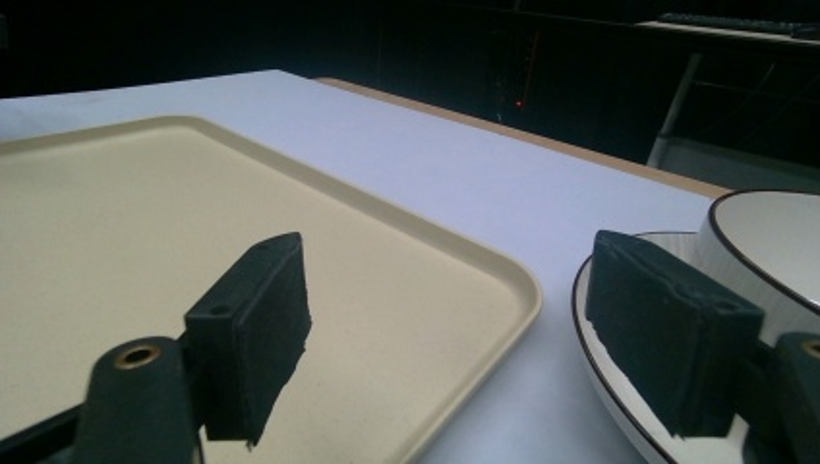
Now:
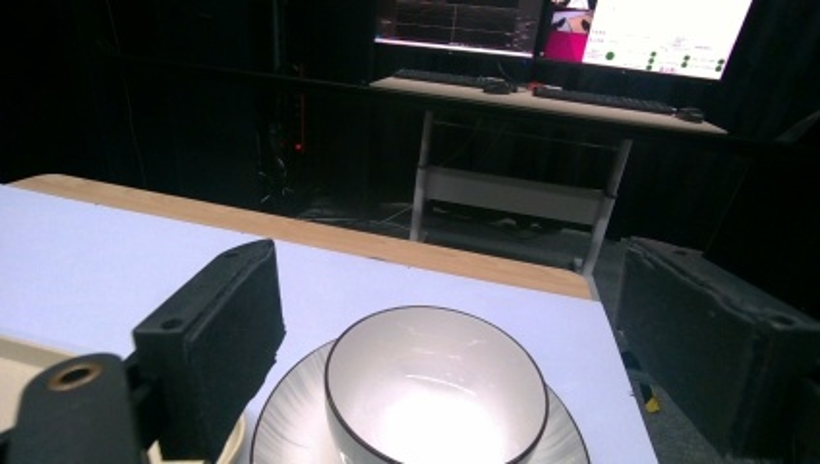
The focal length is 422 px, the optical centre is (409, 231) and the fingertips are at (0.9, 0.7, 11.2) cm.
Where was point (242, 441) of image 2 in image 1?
[540, 311]
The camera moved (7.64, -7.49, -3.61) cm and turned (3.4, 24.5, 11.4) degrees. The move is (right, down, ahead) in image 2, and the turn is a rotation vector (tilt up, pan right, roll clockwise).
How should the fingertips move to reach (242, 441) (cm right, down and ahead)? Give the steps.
Same point in image 1: (540, 311)
Lens distortion: small
Without the rotation = (540, 311) rotated by (-3.4, -24.5, -11.4) degrees = (372, 324)
Shift in x = 372 − 242 = 130 px
Pixels from centre = 372 − 409 = -37 px
Depth = (focal length × move right − pixels from centre × move ahead) ÷ shift = (422 × 7.64 − (-37) × (-3.61)) ÷ 130 = (3224.08 − 133.57) ÷ 130 = 3090.51 ÷ 130 = 23.8 cm
Right of the camera ≈ -9.5 cm
Down from the camera ≈ 12.0 cm
From the fingertips = (right, down, depth) − fingertips = (-9.5, 12.0, 23.8) − (0.9, 0.7, 11.2) = (-10.4, 11.3, 12.6) cm
Would the fingertips close on that exact spot? no
